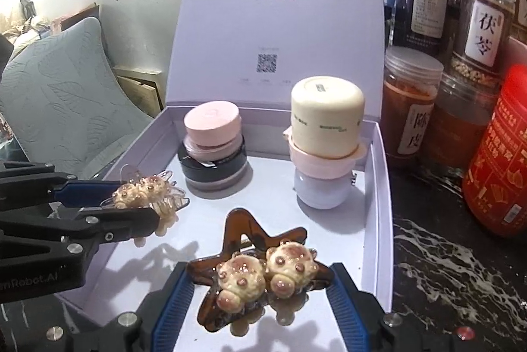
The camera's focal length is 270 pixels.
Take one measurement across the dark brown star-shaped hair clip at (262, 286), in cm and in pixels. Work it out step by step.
True size ~ 4.5 cm
Endpoints: (222, 246), (294, 318)
Size in pixels = sqrt((294 - 222)**2 + (318 - 246)**2) = 102 px
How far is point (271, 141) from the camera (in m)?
0.265
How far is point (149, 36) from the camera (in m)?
0.663
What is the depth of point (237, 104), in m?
0.248
